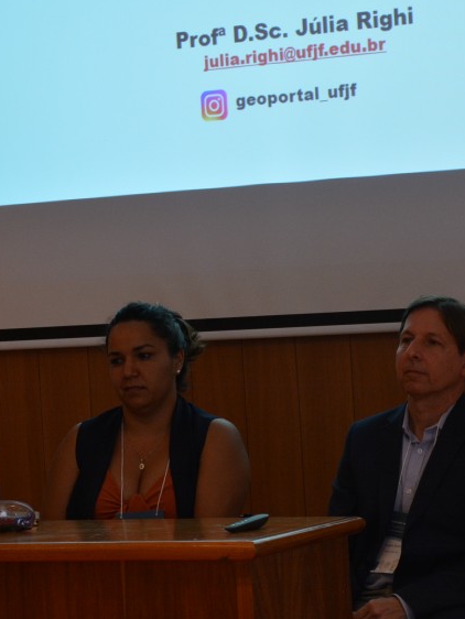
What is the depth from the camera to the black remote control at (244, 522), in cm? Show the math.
Edge pixels: (225, 529), (268, 519)
Actual span parallel to the image plane ≈ 7.9 cm
Span in pixels = sqrt((268 - 225)^2 + (529 - 519)^2) = 44 px
Focal length ≈ 2020 px
Distance = focal length * actual span / span in pixels = 2020 * 7.9 / 44 = 362.7 cm
